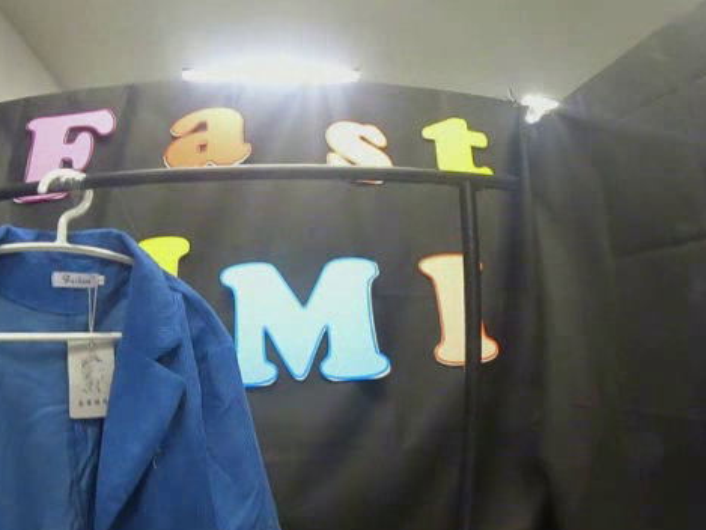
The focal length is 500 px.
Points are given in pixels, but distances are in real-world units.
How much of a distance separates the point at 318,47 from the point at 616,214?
7.339 feet

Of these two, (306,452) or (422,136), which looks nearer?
(306,452)

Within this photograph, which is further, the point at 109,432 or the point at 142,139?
the point at 142,139

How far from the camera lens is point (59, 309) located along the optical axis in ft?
1.33

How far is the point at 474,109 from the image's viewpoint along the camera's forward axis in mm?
1334

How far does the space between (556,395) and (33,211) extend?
53.17 inches

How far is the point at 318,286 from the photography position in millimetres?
1033

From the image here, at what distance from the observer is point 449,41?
98.81 inches

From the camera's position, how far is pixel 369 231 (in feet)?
3.64

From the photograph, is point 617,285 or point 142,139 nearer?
point 617,285

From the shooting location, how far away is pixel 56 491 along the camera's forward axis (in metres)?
0.36

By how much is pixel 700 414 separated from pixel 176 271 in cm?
108.7

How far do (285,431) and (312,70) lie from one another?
2.55 meters

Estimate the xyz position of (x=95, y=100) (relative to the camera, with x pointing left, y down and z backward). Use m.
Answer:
(0.709, -0.583, -1.184)

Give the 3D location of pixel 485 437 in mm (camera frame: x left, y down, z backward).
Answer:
(-299, 413, -962)

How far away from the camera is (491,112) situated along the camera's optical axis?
1333 mm

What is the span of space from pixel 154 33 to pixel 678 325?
2.81 meters

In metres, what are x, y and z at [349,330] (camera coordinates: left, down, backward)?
(0.006, 0.155, -1.000)

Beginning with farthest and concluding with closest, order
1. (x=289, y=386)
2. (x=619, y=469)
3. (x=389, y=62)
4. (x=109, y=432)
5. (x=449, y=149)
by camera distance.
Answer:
(x=389, y=62) → (x=449, y=149) → (x=289, y=386) → (x=619, y=469) → (x=109, y=432)

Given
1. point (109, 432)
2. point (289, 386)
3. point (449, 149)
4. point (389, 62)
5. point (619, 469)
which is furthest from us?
point (389, 62)

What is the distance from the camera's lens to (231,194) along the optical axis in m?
1.12

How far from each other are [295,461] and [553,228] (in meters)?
0.85

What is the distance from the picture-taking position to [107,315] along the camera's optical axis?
443 millimetres
